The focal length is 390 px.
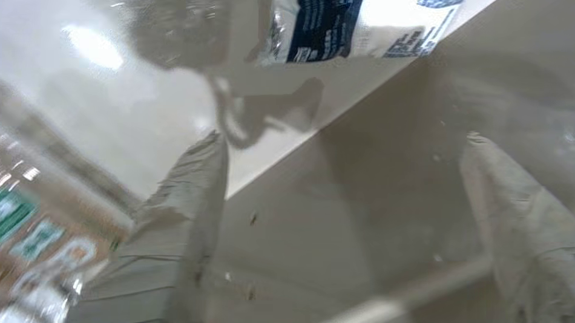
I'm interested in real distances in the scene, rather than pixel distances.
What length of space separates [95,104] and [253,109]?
101mm

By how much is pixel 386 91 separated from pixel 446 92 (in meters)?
0.04

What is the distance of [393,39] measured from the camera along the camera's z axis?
0.19m

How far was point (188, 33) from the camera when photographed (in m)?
0.23

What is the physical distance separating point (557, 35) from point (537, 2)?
25 millimetres

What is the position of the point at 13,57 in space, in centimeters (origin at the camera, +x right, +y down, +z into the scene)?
(-15.9, -6.0, 23.7)

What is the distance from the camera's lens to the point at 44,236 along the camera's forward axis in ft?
1.00

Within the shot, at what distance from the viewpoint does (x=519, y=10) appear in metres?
0.22

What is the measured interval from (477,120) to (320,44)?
0.10 metres

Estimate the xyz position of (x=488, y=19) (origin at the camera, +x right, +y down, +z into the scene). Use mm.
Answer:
(122, -86, 228)

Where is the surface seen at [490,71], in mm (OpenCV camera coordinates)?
(119, -53, 220)

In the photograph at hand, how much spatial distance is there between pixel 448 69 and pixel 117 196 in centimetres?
26.6

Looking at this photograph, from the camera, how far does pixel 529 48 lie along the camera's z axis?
0.21m

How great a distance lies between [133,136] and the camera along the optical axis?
0.28 m

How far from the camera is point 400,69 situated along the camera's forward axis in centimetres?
25.8

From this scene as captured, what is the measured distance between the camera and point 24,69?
0.24m

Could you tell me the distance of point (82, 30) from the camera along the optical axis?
8.90 inches

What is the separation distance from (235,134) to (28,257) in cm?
18.5
